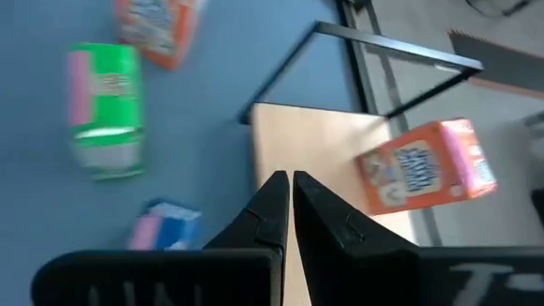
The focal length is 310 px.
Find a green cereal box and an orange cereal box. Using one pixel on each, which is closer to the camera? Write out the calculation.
Green cereal box: pixel (105, 114), depth ≈ 19.9 cm
Orange cereal box: pixel (424, 170), depth ≈ 29.0 cm
Compare the depths: 19.9 < 29.0
Closer to the camera: green cereal box
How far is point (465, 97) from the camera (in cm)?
208.1
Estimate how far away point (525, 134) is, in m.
2.21
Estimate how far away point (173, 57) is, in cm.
34.8
